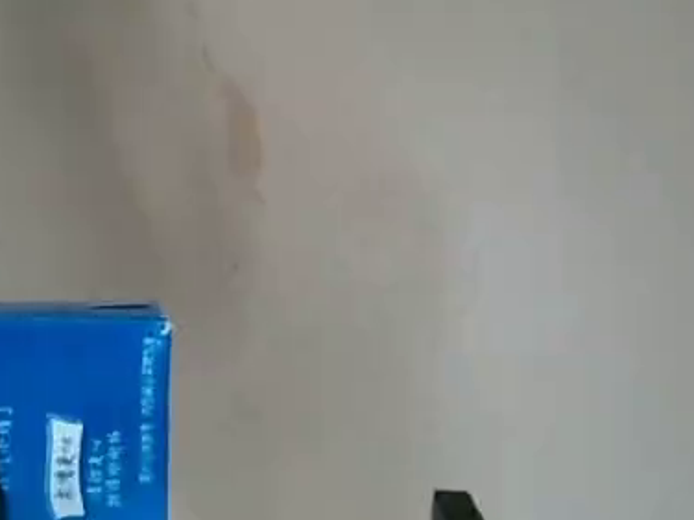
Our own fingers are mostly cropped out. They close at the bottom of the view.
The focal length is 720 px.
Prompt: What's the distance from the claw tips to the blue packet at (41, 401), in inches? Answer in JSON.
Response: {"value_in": 2.0}

